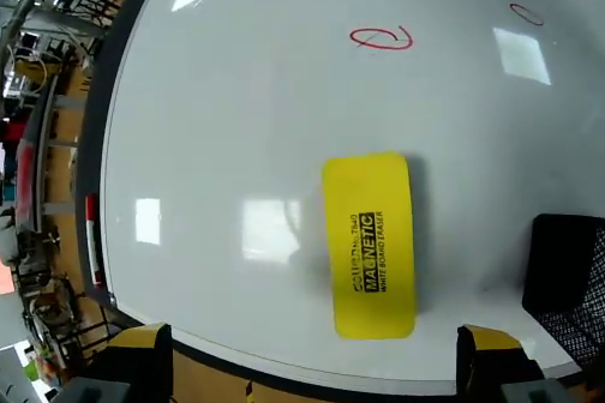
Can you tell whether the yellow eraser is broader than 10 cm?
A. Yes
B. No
B
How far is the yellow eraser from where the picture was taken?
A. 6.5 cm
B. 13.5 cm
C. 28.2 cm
B
